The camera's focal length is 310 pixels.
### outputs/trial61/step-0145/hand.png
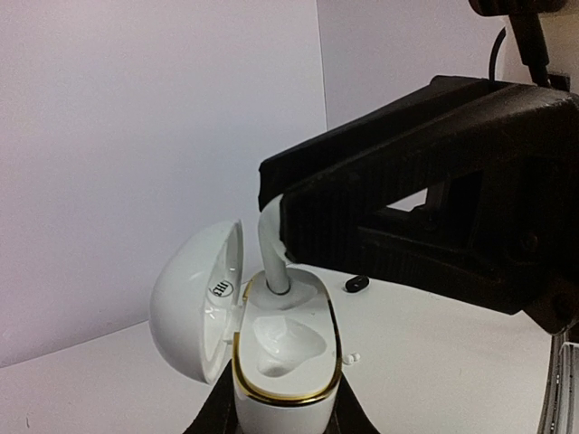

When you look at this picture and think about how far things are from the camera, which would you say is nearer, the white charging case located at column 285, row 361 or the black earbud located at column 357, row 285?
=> white charging case
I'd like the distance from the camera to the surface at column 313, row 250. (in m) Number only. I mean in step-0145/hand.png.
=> 0.067
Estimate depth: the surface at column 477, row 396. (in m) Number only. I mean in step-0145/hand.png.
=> 0.323
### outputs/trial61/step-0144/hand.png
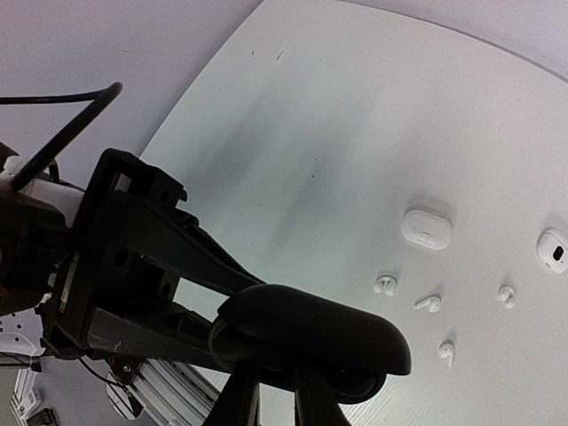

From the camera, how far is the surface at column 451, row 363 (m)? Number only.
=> 0.295
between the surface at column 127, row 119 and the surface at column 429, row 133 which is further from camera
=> surface at column 127, row 119
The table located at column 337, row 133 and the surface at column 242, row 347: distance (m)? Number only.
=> 0.389
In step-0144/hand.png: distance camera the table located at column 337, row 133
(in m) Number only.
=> 0.432
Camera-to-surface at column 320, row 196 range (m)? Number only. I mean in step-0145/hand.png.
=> 0.063
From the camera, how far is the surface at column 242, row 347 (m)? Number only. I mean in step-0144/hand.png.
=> 0.092
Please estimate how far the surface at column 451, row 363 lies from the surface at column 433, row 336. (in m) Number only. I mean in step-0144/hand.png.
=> 0.042
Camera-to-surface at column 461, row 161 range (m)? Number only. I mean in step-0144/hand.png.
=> 0.359
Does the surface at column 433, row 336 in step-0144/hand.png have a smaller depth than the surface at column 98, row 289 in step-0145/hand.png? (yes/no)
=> Yes.
